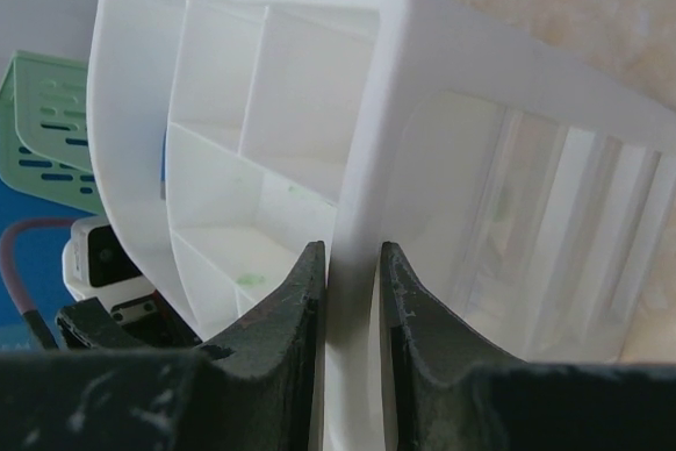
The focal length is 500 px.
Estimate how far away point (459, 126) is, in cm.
16.2
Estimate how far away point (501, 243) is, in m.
0.205
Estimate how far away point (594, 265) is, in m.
0.268
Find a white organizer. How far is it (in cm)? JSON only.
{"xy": [372, 119], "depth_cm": 12.9}
